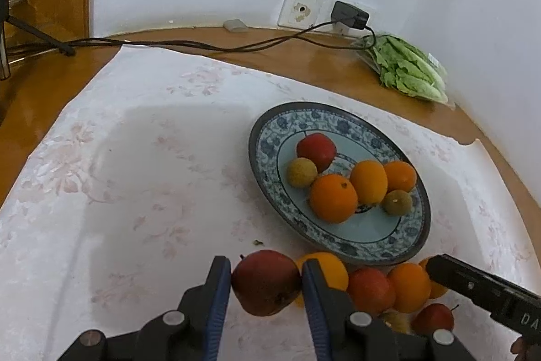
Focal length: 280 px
- quick one: x, y, z of the dark red apple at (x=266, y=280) from the camera in cm? axes x right, y down, z forward.
= (0.1, 3.6, 11.4)
